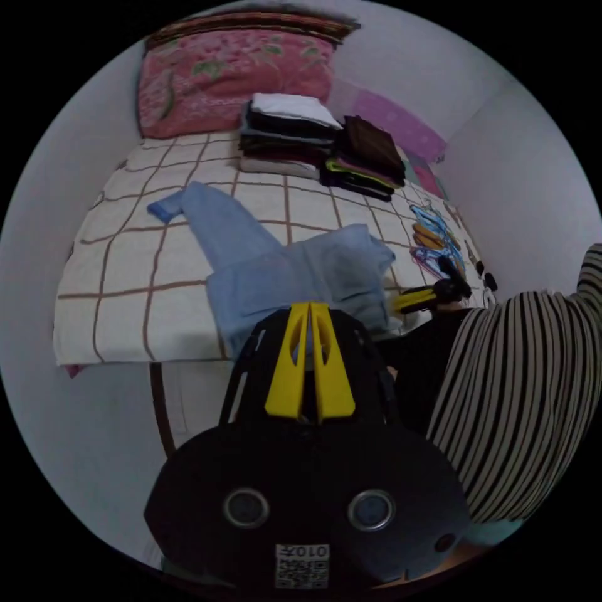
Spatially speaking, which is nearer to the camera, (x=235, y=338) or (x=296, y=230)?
(x=235, y=338)

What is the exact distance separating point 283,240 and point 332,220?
0.230 metres

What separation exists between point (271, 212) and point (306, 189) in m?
0.228

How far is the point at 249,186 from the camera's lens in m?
0.558

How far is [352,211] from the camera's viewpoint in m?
0.669

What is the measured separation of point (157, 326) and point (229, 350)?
20.4 centimetres

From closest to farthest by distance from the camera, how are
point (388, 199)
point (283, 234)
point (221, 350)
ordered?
point (221, 350) → point (283, 234) → point (388, 199)

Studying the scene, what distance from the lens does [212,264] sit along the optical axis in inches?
17.12

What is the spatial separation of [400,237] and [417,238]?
14.4cm

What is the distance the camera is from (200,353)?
37.5 cm

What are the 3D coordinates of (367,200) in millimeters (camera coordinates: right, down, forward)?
(312, -520, 737)

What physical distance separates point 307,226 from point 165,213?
0.482 m

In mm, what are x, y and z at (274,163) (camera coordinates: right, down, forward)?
(-121, -579, 566)

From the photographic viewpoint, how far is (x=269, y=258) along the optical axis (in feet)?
1.599

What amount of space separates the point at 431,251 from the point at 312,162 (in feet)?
2.332

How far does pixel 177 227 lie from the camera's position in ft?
1.412

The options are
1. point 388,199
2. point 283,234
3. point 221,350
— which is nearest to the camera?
point 221,350

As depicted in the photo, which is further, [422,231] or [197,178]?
[422,231]

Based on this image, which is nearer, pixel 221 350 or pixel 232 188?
pixel 221 350

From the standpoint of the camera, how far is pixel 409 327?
22.85 inches

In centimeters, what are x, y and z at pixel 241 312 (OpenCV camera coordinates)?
(-15.7, 1.3, 42.0)

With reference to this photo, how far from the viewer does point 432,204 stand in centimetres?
102.4

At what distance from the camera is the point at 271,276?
474mm
